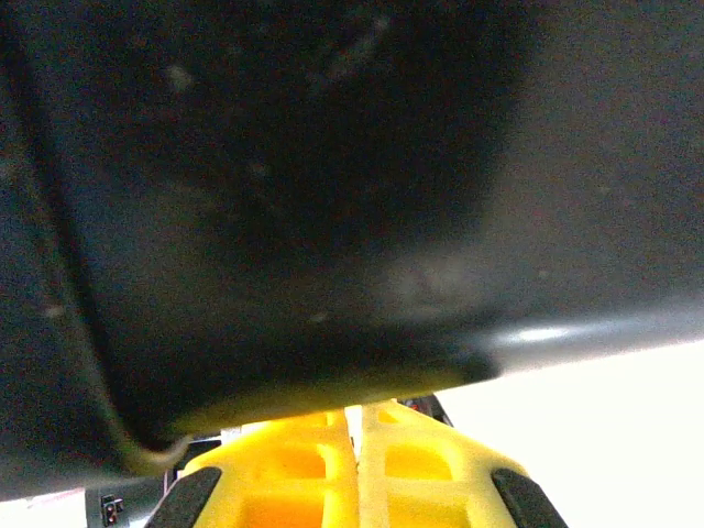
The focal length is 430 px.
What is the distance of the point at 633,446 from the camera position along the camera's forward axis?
12.2 cm

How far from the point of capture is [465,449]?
0.225ft

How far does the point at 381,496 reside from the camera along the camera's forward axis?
5.7cm

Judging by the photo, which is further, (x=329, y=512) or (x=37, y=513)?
(x=37, y=513)

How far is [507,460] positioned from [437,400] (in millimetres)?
371

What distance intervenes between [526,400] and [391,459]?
142mm

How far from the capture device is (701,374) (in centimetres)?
9.4

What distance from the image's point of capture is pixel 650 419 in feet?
0.366

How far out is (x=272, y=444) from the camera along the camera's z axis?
0.071 metres

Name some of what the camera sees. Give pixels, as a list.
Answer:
- dark box (275, 198)

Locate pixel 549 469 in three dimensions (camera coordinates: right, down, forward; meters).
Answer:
(0.086, 0.089, 0.185)

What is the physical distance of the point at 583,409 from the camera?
0.473ft

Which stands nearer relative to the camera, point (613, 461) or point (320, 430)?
point (320, 430)

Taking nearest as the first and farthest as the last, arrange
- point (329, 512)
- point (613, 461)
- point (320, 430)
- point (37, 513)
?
point (329, 512) < point (320, 430) < point (613, 461) < point (37, 513)

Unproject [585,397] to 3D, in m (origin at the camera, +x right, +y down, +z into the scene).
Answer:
(0.077, 0.044, 0.141)

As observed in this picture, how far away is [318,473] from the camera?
0.071 metres
